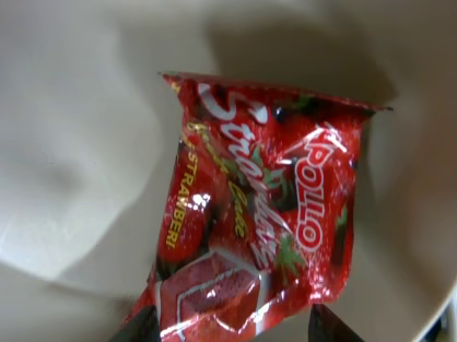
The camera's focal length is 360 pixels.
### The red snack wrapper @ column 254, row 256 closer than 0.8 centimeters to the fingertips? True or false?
false

